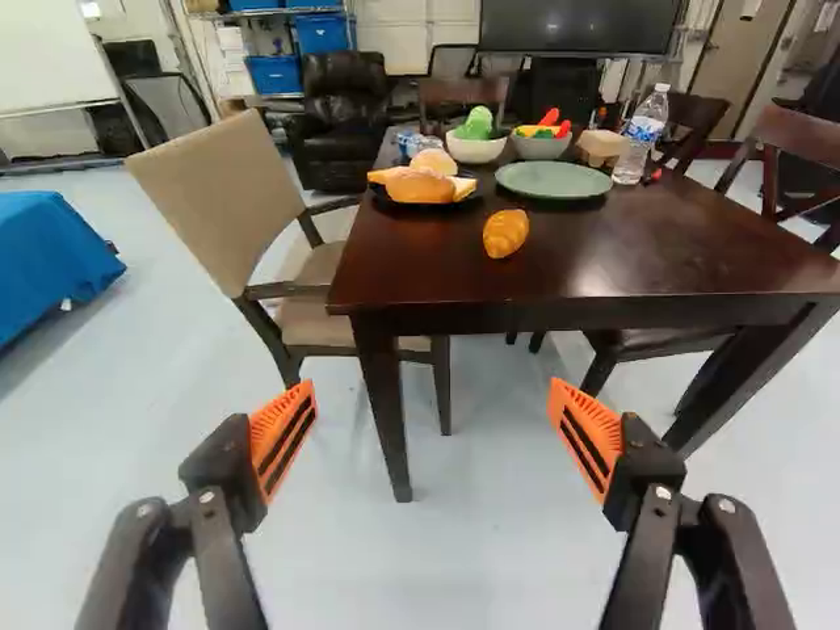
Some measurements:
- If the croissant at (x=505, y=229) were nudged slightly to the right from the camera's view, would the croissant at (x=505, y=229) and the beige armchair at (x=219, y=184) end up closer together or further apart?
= further apart
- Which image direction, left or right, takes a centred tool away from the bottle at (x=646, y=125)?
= left
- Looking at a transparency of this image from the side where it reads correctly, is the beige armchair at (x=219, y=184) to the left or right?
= left
